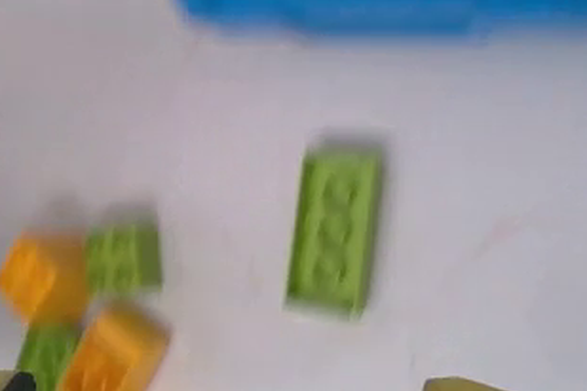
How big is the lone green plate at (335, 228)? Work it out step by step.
Actual span ≈ 7.1 cm
Opposite edges: (325, 310), (348, 141)
Apparent span = √((348 - 325)² + (310 - 141)²) = 171 px
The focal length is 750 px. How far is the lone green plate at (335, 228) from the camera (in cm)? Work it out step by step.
Distance = focal length · actual span / apparent span = 750 · 7.1 / 171 = 31.1 cm
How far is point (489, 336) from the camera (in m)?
0.277
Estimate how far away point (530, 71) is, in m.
0.280
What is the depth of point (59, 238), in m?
0.370
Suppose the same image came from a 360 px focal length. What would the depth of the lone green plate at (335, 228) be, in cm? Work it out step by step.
Distance = focal length · actual span / apparent span = 360 · 7.1 / 171 = 14.9 cm
